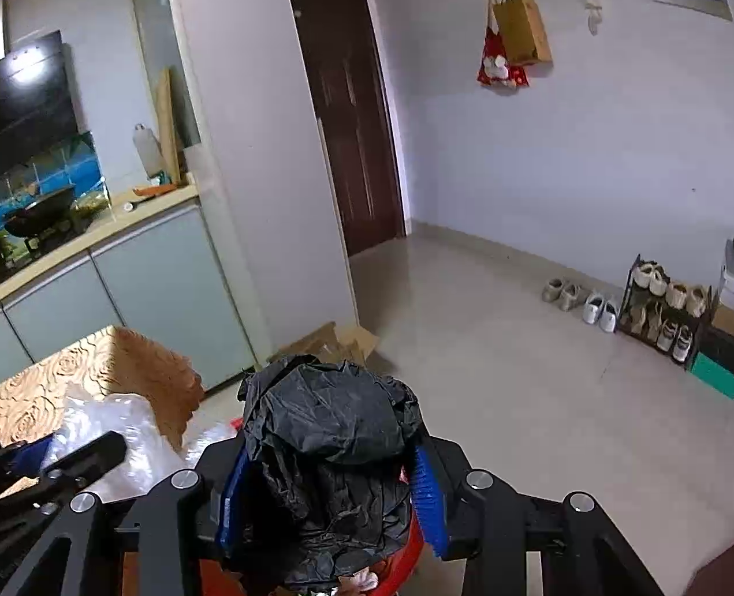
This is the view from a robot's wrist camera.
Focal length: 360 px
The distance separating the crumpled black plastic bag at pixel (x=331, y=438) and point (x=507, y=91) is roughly 1.83 m.
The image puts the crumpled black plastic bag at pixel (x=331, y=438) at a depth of 0.09 m.
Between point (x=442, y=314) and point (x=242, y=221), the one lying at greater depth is point (x=442, y=314).
